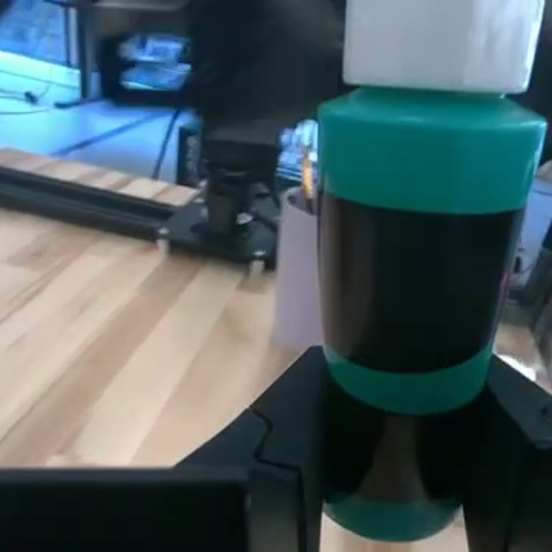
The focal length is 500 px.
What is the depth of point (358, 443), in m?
0.086
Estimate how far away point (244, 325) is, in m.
0.456
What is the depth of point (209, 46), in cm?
13.9
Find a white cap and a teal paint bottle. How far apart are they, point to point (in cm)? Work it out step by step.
White cap: pixel (436, 45), depth ≈ 6.8 cm
Teal paint bottle: pixel (428, 144), depth ≈ 6.6 cm
Offset across the image ≈ 1.4 cm
Depth offset = 6.8 − 6.6 = 0.2 cm
Straight-line distance = √(offset across the image² + depth offset²) = √(1.4² + 0.2²) = 1.4 cm
